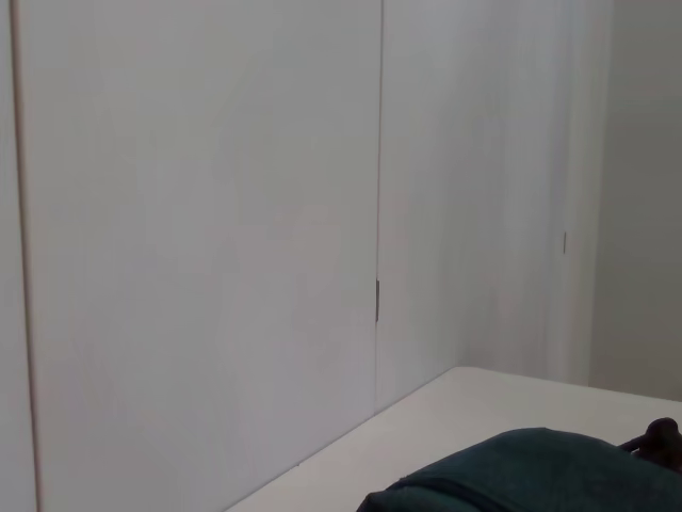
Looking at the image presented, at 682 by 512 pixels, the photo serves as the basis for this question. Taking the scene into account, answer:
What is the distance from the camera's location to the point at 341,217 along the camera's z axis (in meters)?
0.591

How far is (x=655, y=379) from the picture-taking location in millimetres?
1576

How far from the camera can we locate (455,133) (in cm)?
78.8

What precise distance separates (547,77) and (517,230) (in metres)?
0.274

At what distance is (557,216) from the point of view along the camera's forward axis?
4.048 feet

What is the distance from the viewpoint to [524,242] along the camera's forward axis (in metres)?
1.066

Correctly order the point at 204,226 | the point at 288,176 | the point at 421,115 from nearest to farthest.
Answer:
the point at 204,226 → the point at 288,176 → the point at 421,115

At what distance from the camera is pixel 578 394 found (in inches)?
30.59

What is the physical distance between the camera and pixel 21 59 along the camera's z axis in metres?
0.328

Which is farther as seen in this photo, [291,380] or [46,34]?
[291,380]

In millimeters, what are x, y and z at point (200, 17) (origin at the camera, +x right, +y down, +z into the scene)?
(-86, -157, 426)

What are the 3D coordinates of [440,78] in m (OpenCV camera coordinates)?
(0.121, -0.205, 0.739)

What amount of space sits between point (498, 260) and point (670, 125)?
816 millimetres

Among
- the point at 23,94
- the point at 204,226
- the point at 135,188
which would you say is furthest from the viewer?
the point at 204,226

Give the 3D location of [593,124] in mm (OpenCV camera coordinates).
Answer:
(562, -293, 1422)

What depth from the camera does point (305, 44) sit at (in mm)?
522

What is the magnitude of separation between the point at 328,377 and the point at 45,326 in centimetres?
29.7

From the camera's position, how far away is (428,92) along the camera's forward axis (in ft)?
2.356

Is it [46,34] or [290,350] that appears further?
[290,350]

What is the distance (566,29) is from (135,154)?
999 millimetres

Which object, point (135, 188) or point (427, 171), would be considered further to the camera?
point (427, 171)

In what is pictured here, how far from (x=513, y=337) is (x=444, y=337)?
287mm

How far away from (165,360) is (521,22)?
77.0cm
